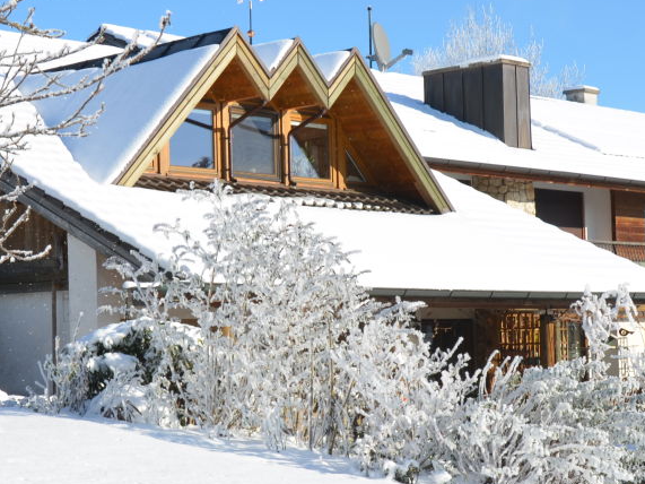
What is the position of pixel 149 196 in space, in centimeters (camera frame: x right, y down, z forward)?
(-231, -61, 1737)

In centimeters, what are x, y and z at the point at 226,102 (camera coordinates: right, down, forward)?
(-141, -204, 1913)

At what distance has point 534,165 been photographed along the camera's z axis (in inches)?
1061

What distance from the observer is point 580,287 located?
19046 millimetres

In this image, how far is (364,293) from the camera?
12303mm

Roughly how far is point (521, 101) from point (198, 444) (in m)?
19.8

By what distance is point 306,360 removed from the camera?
11.6 m

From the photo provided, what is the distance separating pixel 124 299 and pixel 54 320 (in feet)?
9.53

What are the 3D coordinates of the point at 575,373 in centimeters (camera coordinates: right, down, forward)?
(209, 109, 1097)

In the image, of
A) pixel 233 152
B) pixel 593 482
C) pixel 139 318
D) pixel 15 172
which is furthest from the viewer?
pixel 233 152

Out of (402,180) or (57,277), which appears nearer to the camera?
(57,277)

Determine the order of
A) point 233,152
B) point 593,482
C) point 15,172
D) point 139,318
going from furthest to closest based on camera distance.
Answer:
point 233,152 > point 15,172 > point 139,318 > point 593,482

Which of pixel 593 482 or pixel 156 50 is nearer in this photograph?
pixel 593 482

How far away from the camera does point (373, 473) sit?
10.0 m

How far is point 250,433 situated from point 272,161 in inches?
352

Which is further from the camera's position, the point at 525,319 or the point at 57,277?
the point at 525,319

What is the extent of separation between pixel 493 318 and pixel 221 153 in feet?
18.1

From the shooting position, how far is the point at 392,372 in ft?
37.2

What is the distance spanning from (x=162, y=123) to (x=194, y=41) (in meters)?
2.01

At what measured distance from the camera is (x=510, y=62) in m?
29.4

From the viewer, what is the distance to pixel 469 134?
27826mm

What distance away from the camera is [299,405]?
11539mm

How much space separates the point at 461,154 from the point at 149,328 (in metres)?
14.2
